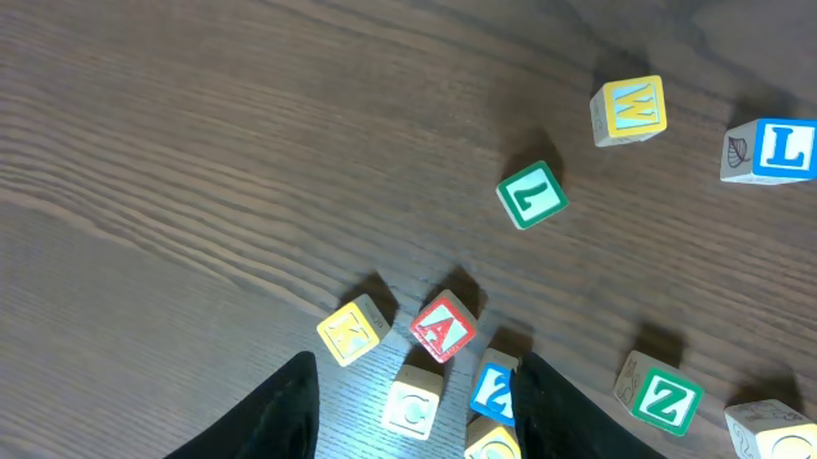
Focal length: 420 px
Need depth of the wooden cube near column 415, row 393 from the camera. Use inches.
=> approximately 9.6 in
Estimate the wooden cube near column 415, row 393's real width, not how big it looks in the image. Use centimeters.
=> approximately 2.9 cm
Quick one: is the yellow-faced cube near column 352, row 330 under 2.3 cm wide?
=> no
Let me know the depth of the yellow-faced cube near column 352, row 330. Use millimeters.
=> approximately 251 mm
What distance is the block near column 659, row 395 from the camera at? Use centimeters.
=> approximately 22.3 cm
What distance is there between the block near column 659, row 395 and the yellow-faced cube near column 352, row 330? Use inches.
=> approximately 6.9 in
